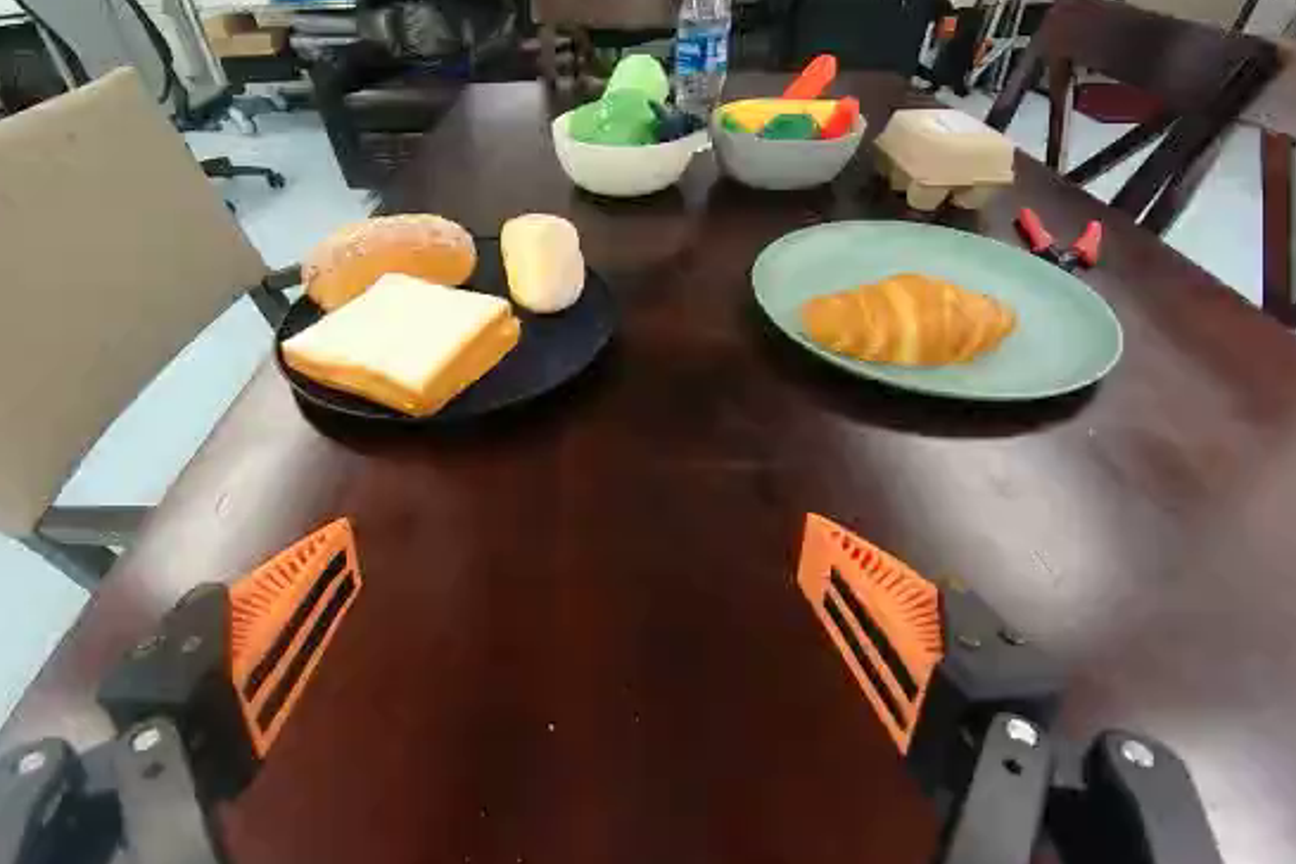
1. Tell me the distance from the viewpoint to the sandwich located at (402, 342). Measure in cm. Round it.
Roughly 36 cm.
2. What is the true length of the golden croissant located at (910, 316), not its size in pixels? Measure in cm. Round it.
Roughly 14 cm.
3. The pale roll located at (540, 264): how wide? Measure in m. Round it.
Roughly 0.06 m.
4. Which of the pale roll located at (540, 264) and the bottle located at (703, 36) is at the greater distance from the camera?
The bottle.
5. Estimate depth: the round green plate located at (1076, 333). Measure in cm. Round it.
Roughly 40 cm.
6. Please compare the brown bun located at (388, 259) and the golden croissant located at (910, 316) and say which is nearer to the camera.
The golden croissant.
